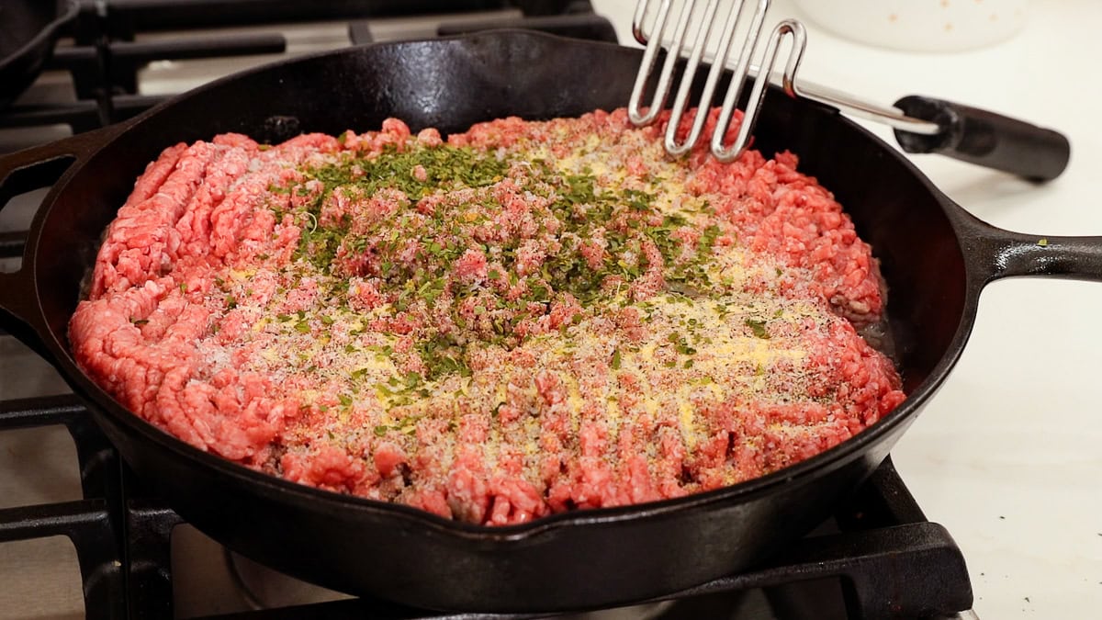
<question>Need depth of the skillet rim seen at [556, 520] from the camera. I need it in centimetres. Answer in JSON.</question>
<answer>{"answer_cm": 44.3}</answer>
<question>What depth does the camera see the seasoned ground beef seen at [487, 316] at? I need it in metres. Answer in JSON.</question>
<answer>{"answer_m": 0.569}</answer>
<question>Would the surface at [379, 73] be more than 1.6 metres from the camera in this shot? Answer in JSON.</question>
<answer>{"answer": false}</answer>
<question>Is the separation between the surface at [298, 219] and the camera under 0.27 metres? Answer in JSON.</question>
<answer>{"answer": false}</answer>
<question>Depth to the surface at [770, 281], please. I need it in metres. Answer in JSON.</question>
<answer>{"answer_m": 0.607}</answer>
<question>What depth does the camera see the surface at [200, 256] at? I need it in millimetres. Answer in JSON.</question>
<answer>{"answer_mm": 610}</answer>
